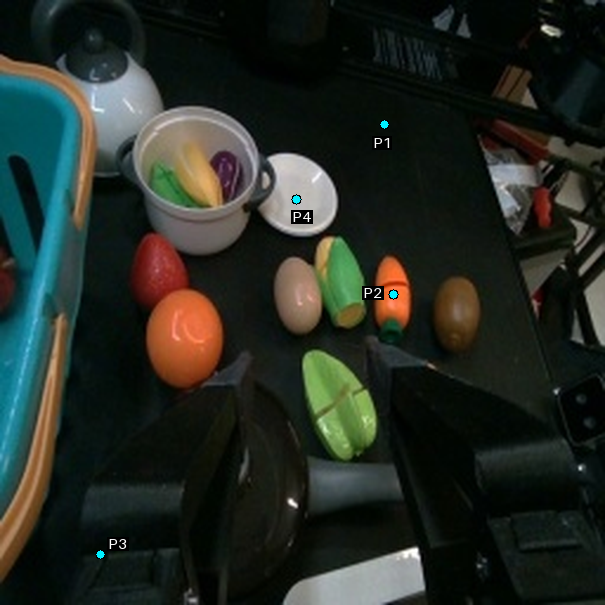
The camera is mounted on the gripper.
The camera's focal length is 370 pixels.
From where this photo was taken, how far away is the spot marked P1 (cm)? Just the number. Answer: 55.0
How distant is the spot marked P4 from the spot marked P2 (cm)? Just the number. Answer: 14.6
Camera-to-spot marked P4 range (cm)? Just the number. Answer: 43.6
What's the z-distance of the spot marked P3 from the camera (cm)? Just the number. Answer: 6.8
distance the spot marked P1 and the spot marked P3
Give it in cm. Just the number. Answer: 55.9
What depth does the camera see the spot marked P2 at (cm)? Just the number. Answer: 36.8
